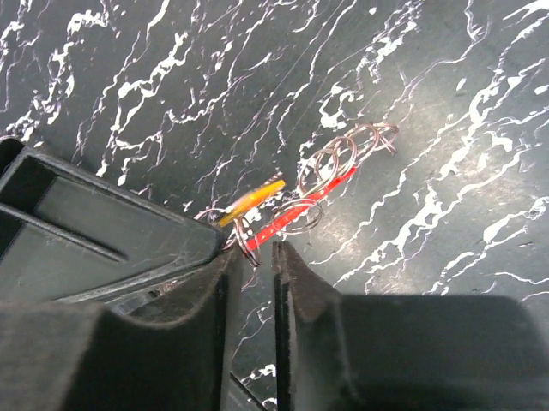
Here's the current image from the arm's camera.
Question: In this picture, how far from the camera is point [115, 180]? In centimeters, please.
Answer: Its depth is about 43.7 cm.

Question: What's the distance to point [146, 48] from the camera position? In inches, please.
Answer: Around 15.2 in.

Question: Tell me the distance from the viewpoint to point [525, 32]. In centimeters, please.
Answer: Roughly 26.9 cm from the viewpoint.

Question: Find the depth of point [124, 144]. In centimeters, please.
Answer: That's 42.1 cm.

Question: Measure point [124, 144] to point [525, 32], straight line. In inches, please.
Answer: It's about 16.7 in.

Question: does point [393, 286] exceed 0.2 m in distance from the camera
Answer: Yes

